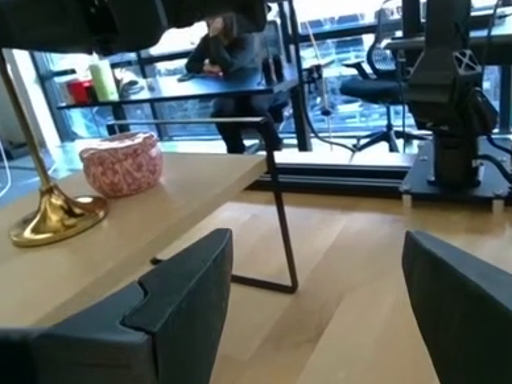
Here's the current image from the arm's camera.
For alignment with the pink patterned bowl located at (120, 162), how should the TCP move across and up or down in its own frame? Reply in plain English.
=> It's 133 mm left and 51 mm down.
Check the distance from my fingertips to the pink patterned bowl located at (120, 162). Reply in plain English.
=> About 261 mm straight-line.
